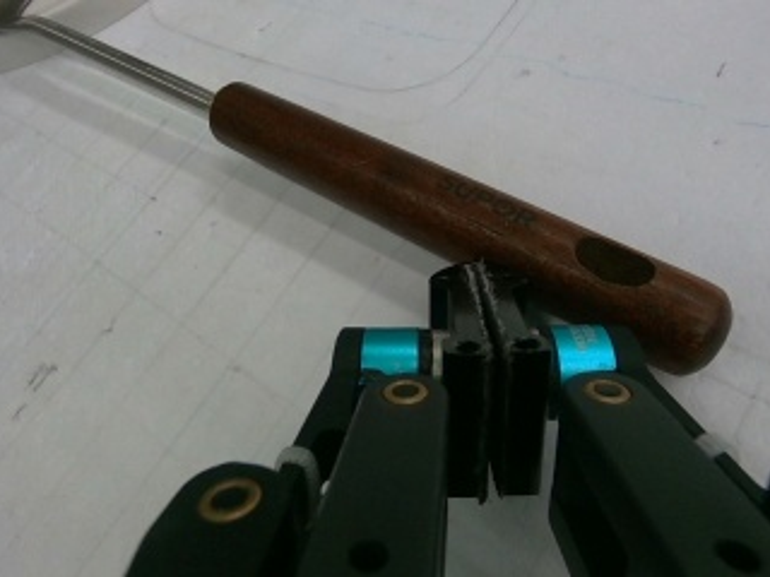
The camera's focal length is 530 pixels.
the handle grip opening	1.7 centimeters
